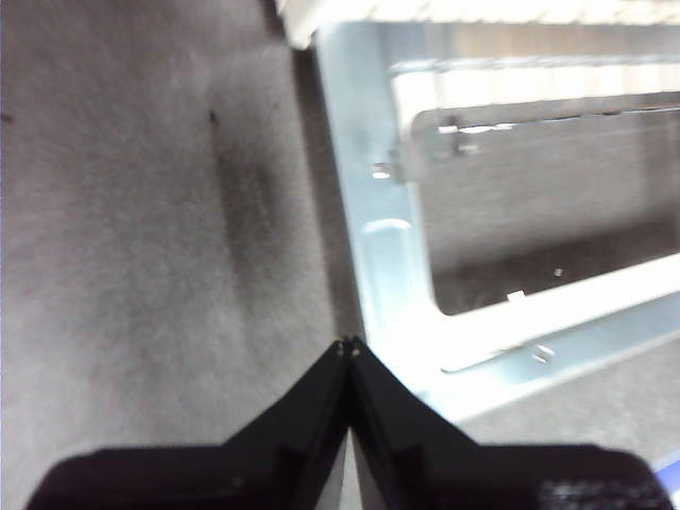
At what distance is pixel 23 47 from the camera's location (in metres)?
0.175

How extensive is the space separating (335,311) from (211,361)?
59 mm

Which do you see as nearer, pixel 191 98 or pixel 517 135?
pixel 191 98

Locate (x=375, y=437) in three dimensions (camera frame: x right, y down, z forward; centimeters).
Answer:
(0.5, 3.1, 8.4)

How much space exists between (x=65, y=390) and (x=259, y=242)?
0.305 ft

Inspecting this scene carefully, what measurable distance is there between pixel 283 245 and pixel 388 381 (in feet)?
0.402

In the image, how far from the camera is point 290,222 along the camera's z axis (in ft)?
0.707

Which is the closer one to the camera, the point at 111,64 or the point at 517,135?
the point at 111,64

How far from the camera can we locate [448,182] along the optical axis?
0.812 feet

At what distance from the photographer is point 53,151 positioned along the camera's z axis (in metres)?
0.180

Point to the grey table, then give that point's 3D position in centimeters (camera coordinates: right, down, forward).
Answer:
(138, 213), at (-8.3, -1.7, 19.1)

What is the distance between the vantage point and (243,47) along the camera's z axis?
0.673 ft

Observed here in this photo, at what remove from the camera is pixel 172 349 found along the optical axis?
198 mm

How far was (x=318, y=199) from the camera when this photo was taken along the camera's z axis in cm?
22.0

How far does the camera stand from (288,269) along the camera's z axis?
21.6 centimetres

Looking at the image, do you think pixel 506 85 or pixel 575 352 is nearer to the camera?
pixel 575 352

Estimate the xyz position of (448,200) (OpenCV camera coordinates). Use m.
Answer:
(0.052, -0.028, 0.248)
